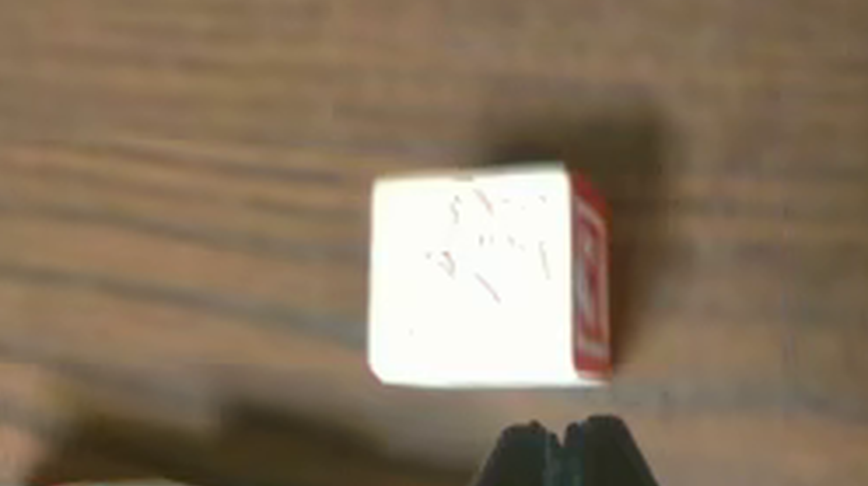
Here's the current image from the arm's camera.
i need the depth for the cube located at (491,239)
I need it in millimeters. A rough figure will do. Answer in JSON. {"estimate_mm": 166}
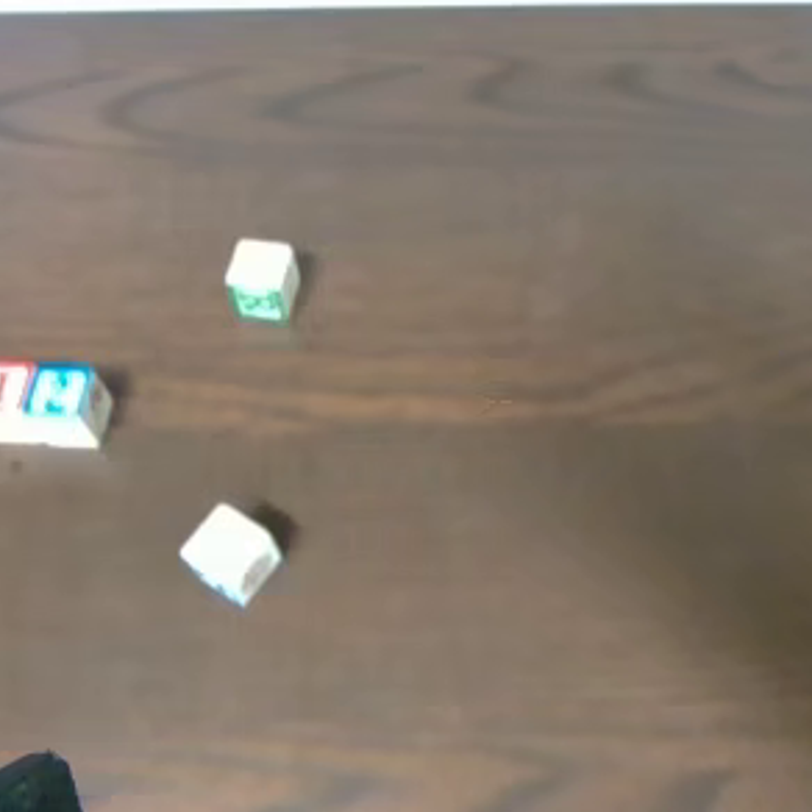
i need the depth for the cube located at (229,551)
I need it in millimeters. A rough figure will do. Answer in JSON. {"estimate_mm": 412}
